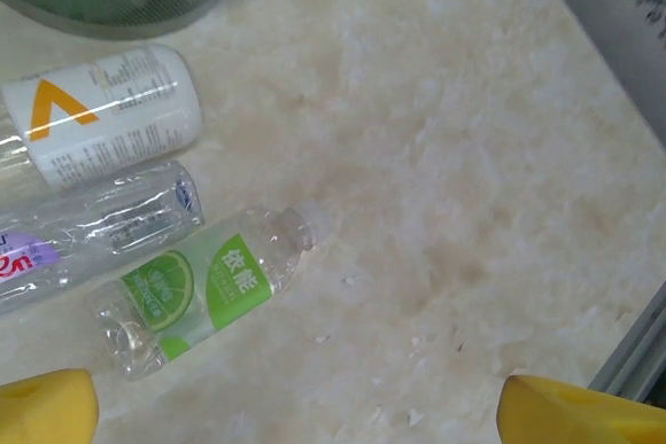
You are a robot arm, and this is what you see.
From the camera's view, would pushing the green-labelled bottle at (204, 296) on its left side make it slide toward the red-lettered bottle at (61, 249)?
No.
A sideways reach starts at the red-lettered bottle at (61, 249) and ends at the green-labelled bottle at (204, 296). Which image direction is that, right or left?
Right.
